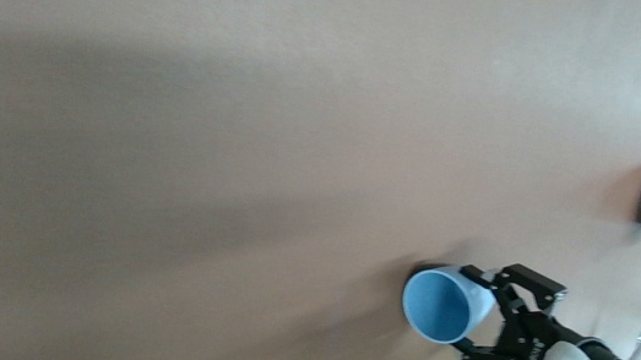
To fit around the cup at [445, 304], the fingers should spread 8.3 cm.
